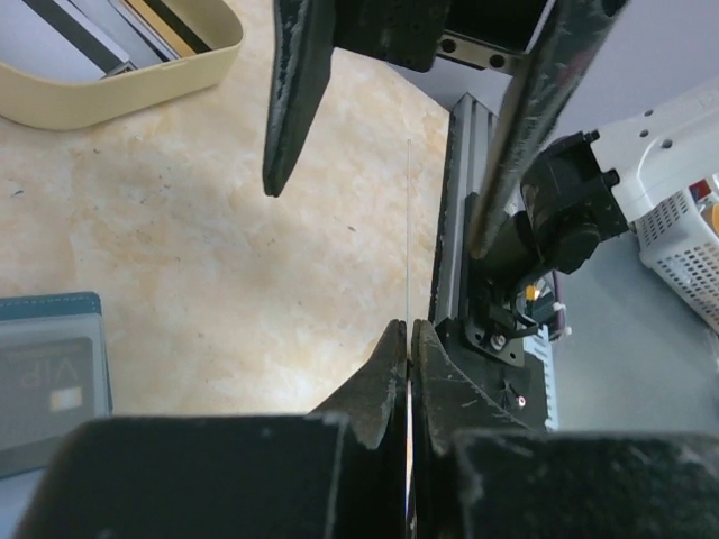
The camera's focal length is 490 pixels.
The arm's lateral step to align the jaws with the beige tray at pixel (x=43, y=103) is 200 mm to the left.
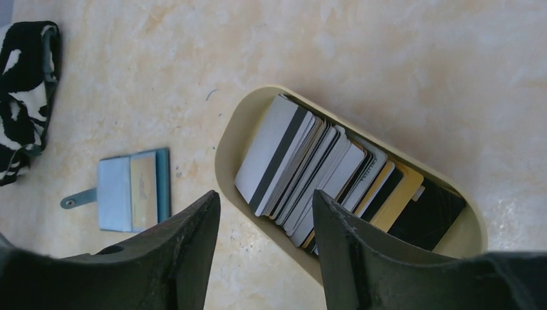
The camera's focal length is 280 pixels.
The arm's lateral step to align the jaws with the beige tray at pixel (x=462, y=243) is 116 mm to the right.
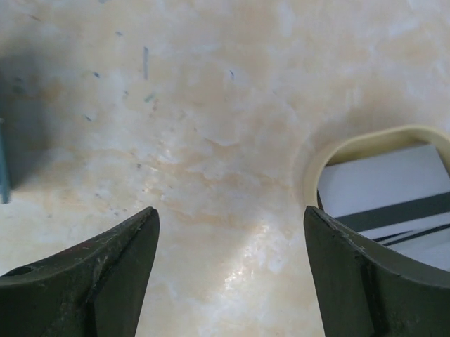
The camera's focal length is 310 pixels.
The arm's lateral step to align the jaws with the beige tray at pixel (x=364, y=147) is 101 mm to the right.
